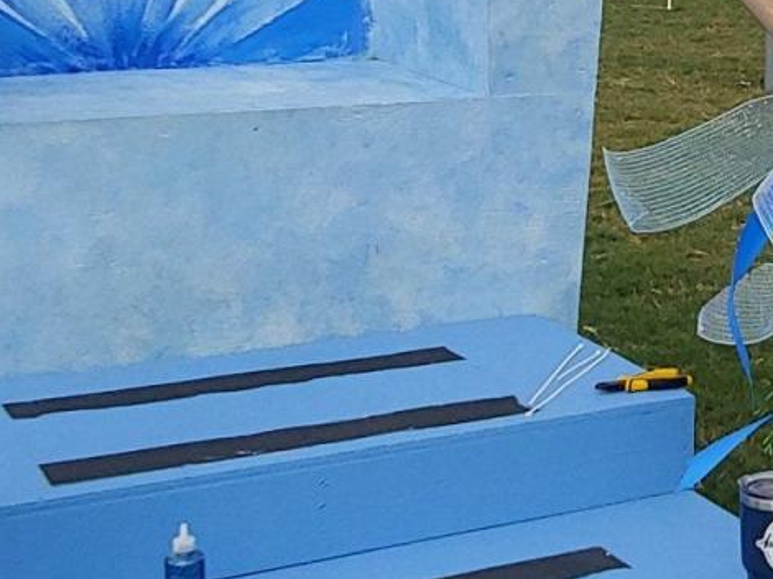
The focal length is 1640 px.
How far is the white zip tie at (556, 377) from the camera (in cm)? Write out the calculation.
Edge pixels: (525, 411), (594, 346)
Real span: about 18.8 cm
Span in pixels = sqrt((594 - 525)^2 + (411 - 346)^2) = 95 px
Depth = focal length * real span / span in pixels = 1640 * 18.8 / 95 = 324.5 cm
